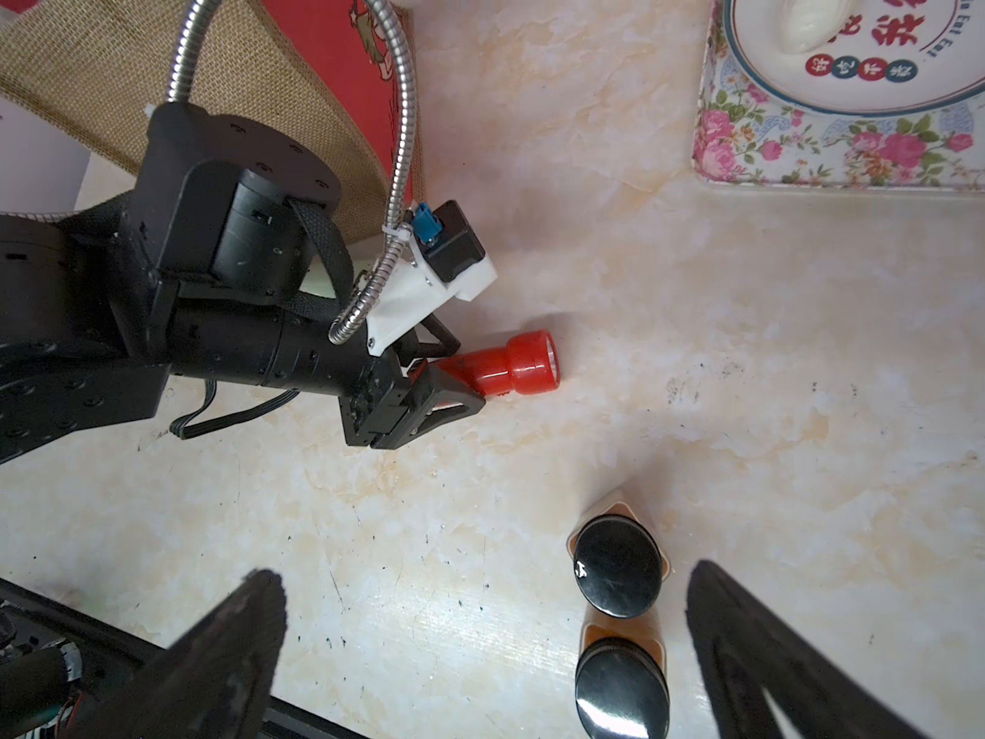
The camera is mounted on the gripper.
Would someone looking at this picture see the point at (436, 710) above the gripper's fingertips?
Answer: no
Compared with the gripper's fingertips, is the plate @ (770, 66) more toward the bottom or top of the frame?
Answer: top
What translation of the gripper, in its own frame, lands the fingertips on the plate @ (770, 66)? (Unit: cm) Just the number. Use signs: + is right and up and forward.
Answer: (22.1, 13.2, 32.3)
